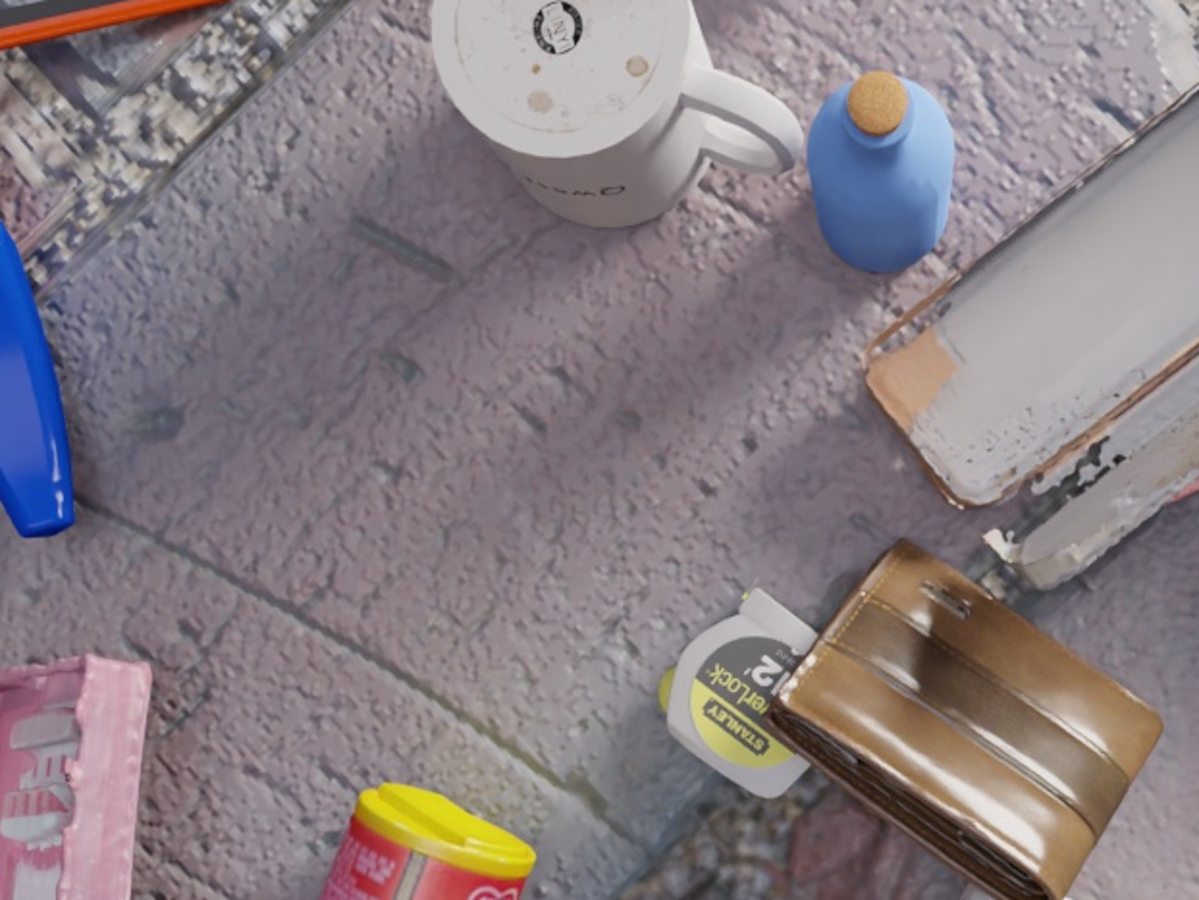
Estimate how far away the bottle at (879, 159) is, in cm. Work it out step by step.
Opposite edges: (879, 70), (879, 274)
Physical size ≈ 6.7 cm
Size in the image = 274 - 70 = 204 px
Focal length ≈ 1770 px
Depth = focal length · physical size / size in the image = 1770 · 6.7 / 204 = 58.1 cm
